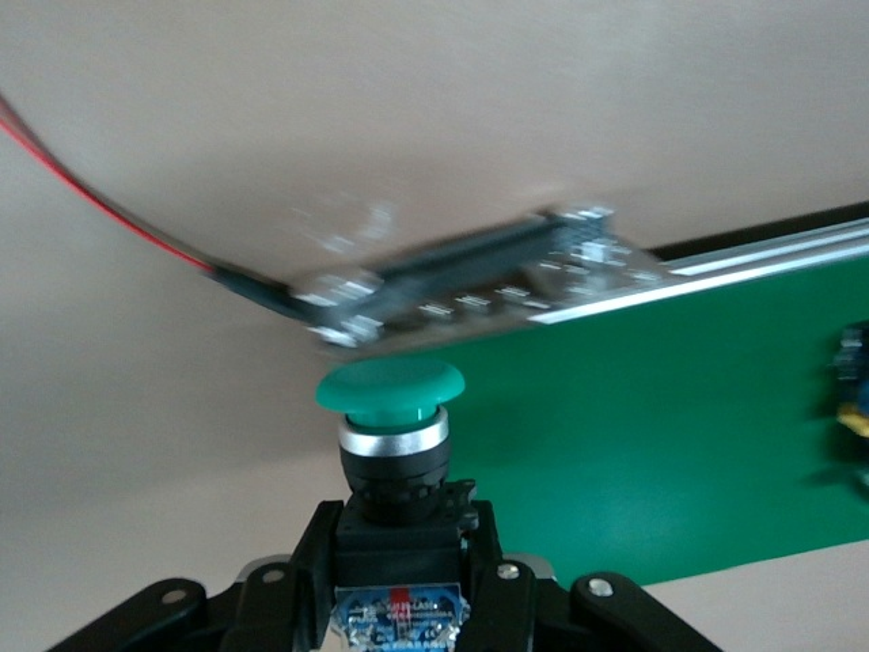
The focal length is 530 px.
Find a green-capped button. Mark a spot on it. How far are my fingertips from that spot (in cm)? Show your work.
Where the fingertips would meet: pixel (405, 531), depth ≈ 16.4 cm
Green-capped button: pixel (390, 393), depth ≈ 13.2 cm
Forward = object depth - fingertip depth = 13.2 - 16.4 = -3.2 cm
Right of the fingertips ≈ -0.2 cm
Down from the fingertips ≈ -4.7 cm
Straight-line distance = √(forward² + right² + down²) = √((-3.2)² + (-0.2)² + (-4.7)²) = 5.7 cm
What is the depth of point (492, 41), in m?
0.213
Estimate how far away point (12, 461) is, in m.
0.282
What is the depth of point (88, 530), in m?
0.304
